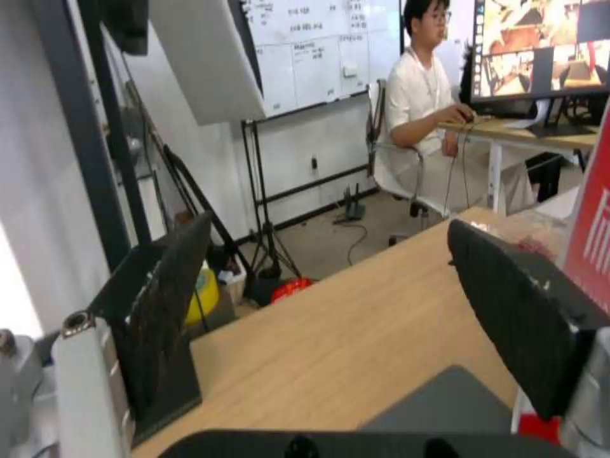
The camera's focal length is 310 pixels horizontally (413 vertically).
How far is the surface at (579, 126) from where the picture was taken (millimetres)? around 1158 millimetres
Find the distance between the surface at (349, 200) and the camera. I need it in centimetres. around 313.6 centimetres
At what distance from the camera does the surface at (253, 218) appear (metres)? around 2.940 metres
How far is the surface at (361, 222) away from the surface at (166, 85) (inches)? around 74.4 inches
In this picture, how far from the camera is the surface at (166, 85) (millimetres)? around 2407 millimetres
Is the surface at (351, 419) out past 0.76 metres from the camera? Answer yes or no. no
